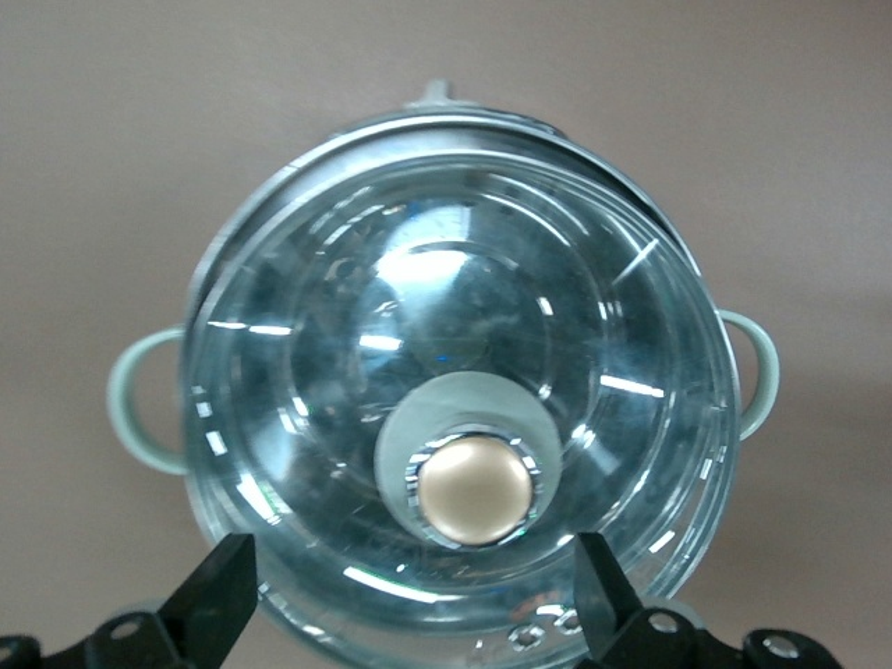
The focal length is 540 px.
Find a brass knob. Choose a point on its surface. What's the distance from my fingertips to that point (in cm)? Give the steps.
Where the fingertips would meet: at (416, 544), depth ≈ 16.4 cm
Brass knob: at (475, 489), depth ≈ 17.6 cm
Forward = object depth - fingertip depth = 17.6 - 16.4 = 1.2 cm
Right of the fingertips ≈ 1.9 cm
Down from the fingertips ≈ -1.4 cm
Total distance = √(forward² + right² + down²) = √(1.2² + 1.9² + (-1.4)²) = 2.6 cm
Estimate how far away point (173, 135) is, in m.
0.333
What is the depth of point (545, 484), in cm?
18.4
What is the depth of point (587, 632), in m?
0.134
